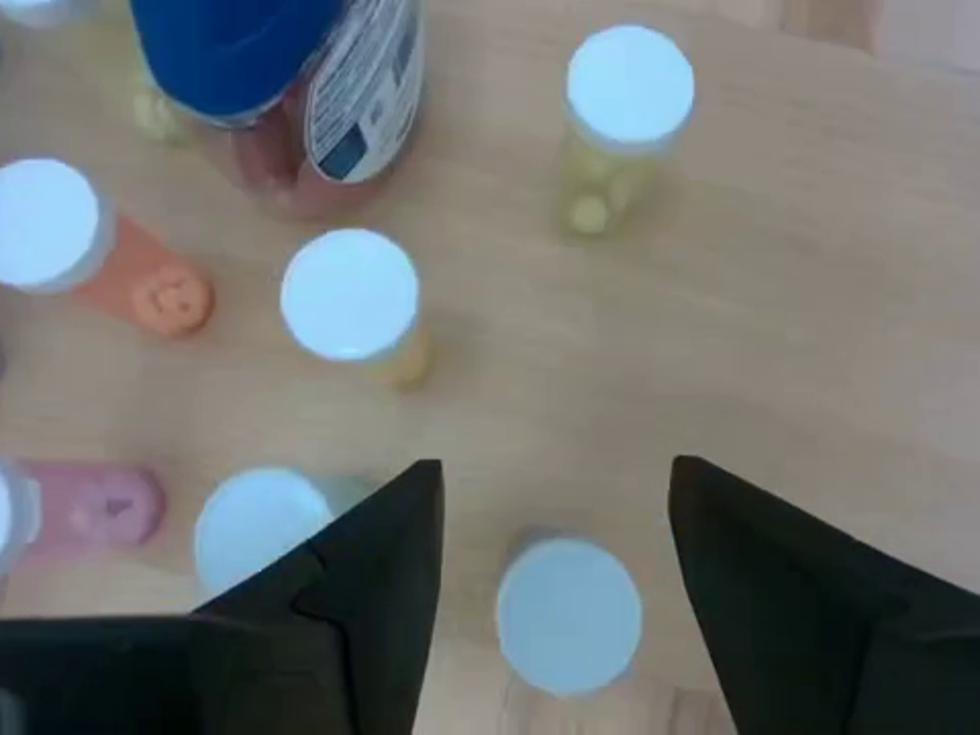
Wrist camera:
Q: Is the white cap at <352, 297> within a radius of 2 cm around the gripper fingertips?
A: No.
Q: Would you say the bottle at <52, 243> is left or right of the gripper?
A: I'm going with left.
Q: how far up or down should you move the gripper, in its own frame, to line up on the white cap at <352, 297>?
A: Move 2.6 cm up.
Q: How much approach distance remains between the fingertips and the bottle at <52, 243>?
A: Estimated 3.2 cm.
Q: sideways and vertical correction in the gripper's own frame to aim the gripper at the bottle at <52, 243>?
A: Move the gripper 9.7 cm left and 3.6 cm up.
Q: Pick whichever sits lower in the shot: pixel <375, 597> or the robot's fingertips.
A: In the shot, pixel <375, 597> appears lower than the robot's fingertips.
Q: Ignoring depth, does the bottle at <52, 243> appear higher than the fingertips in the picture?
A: Yes.
